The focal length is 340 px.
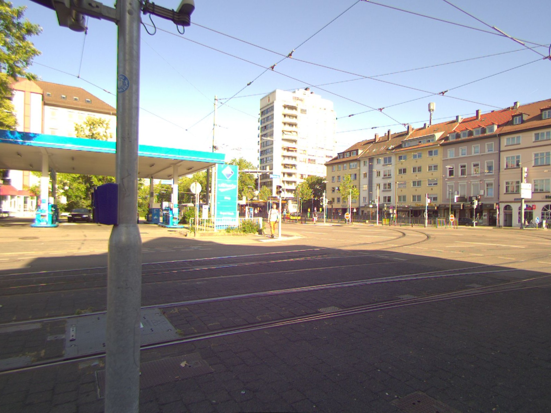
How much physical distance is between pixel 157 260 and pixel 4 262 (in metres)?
3.81

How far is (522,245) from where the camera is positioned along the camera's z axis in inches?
576

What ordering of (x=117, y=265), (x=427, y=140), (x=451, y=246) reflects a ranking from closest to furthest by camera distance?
1. (x=117, y=265)
2. (x=451, y=246)
3. (x=427, y=140)

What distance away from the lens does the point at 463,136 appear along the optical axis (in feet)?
194

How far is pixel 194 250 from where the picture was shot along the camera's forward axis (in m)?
11.4

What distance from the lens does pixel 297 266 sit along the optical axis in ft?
26.9

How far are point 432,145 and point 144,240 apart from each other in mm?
63074

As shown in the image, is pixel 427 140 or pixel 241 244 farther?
pixel 427 140

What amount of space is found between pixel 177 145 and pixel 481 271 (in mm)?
19101

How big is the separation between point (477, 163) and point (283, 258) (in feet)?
197

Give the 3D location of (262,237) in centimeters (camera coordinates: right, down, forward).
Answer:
(-66, 154, 1765)

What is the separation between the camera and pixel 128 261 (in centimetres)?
861

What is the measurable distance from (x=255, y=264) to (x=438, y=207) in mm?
63692

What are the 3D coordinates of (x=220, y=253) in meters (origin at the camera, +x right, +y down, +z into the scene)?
(-1.68, 1.38, 10.38)

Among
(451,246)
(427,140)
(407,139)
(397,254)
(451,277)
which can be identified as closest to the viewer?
(451,277)

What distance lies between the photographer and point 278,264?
27.0 feet

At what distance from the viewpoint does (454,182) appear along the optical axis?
61.3 m

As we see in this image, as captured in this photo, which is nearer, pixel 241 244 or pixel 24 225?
pixel 241 244

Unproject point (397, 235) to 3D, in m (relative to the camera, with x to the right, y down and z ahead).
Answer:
(6.92, 1.57, 19.24)

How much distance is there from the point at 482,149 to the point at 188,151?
175 feet

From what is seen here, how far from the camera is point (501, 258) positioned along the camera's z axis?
1024 cm

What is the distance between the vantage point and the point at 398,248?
40.8 feet

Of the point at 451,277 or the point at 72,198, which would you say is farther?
the point at 72,198
